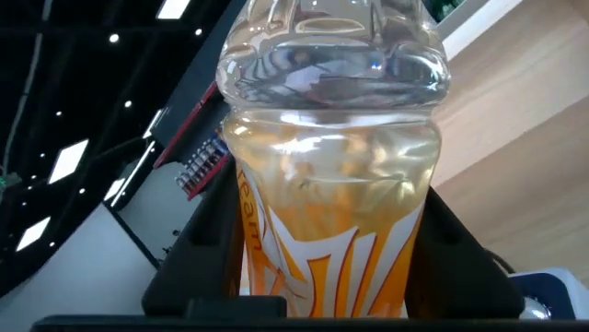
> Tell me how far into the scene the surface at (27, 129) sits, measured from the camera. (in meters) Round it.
Approximately 2.7 m.
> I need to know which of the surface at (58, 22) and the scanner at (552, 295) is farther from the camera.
Looks like the surface at (58, 22).
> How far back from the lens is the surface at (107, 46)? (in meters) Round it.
Around 2.6 m.
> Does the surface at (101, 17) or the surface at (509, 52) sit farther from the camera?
The farther one is the surface at (101, 17).
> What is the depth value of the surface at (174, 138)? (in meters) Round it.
Roughly 2.1 m.
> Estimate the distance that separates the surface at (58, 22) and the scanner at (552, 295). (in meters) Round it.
Just about 2.9 m.
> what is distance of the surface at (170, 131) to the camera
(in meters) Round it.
The depth is 2.2 m.
